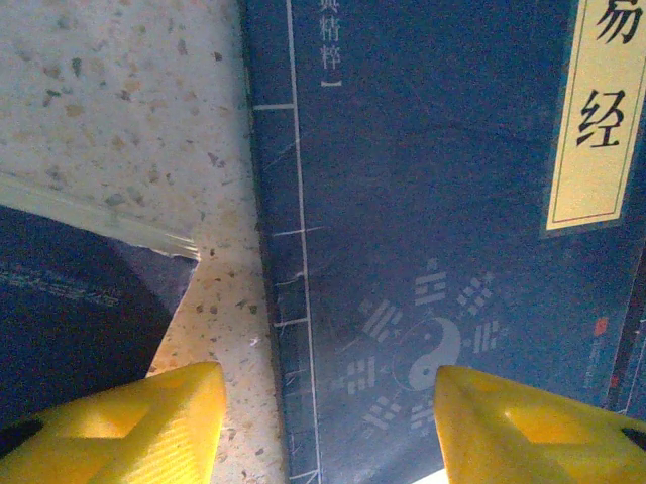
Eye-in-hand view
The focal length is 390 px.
**Question:** What depth would a depth sensor at the camera report for the cream-yellow label strip seen at (601, 111)?
a. 63 millimeters b. 196 millimeters c. 35 millimeters d. 111 millimeters
**Answer:** d

**Question:** Could you estimate how far the speckled tabletop seen at (121, 101) is from the camera?
a. 75 millimeters b. 108 millimeters c. 155 millimeters
**Answer:** a

**Question:** Which has the larger depth value, the point at (600, 303) or the point at (384, 350)?
a. the point at (384, 350) b. the point at (600, 303)
**Answer:** b

**Question:** Can you tell how far the point at (639, 324) is from the camera?
a. 149 millimeters b. 96 millimeters
**Answer:** a

**Question:** What's the camera depth reading for the point at (231, 171)?
a. 88 millimeters b. 143 millimeters c. 231 millimeters d. 54 millimeters
**Answer:** a

